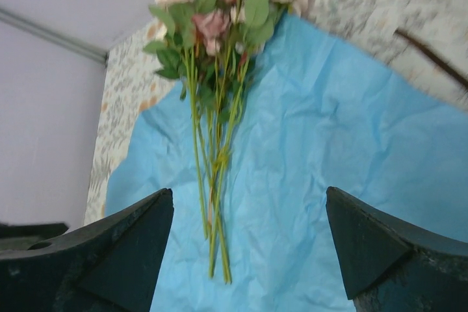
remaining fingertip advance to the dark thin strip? 0.157 m.
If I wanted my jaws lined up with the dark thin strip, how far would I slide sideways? Right: 0.196 m.
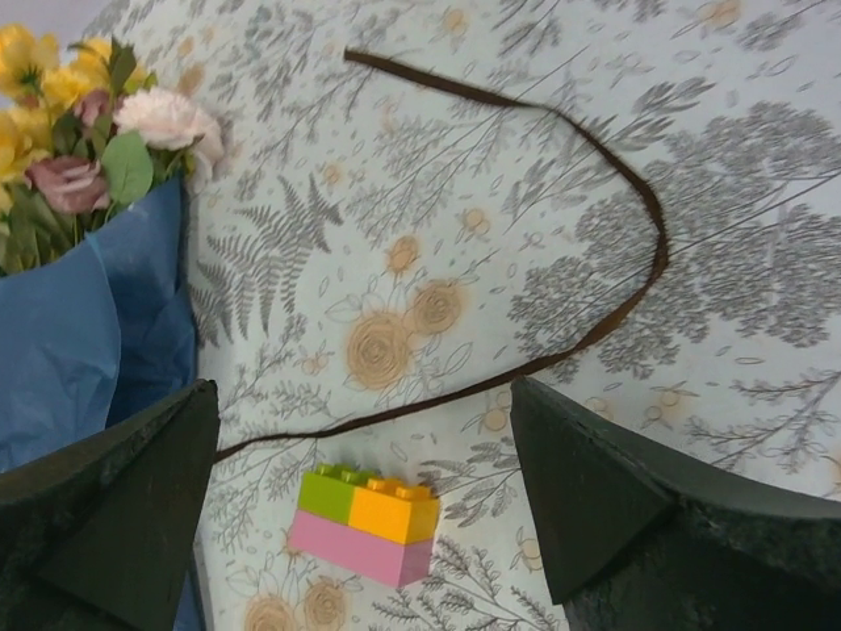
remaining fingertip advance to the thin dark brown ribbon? 0.274 m.
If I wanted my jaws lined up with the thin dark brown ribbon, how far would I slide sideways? Right: 0.011 m.
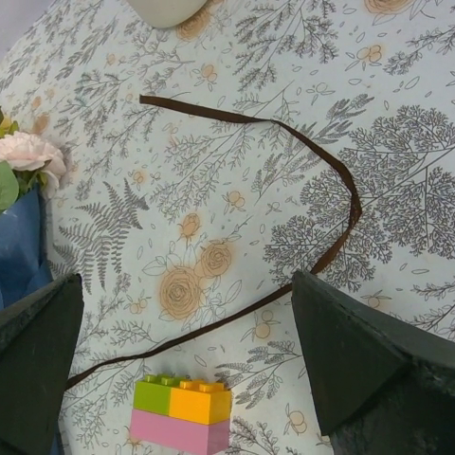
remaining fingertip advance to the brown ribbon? 0.265 m.
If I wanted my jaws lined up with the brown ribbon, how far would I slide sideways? Left: 0.021 m.
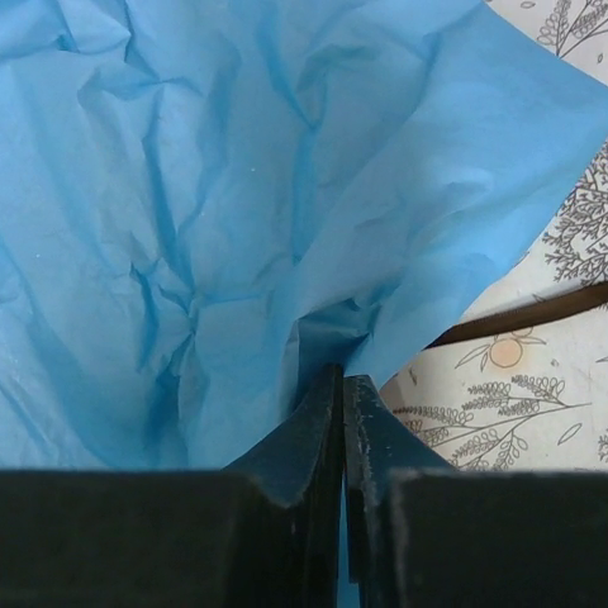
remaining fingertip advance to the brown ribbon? 0.043 m.
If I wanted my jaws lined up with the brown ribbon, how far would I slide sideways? Right: 0.078 m.
